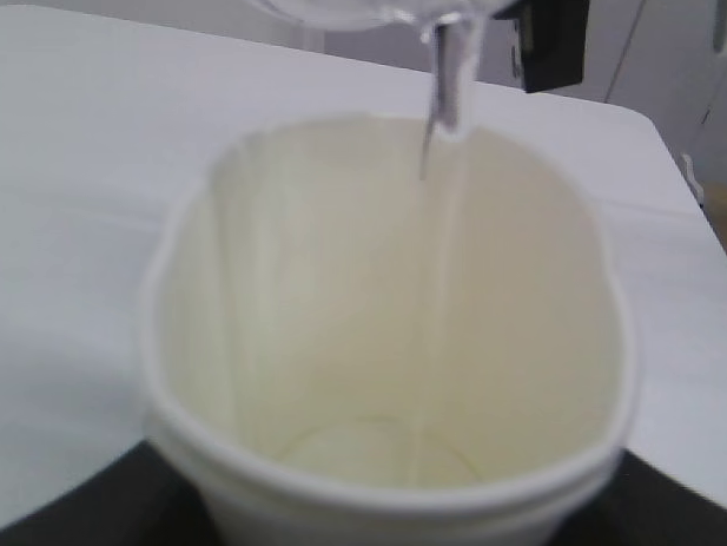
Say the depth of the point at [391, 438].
about 17.4 centimetres
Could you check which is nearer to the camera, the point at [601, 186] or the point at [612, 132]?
the point at [601, 186]
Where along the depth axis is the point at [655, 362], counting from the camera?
about 23.5 centimetres
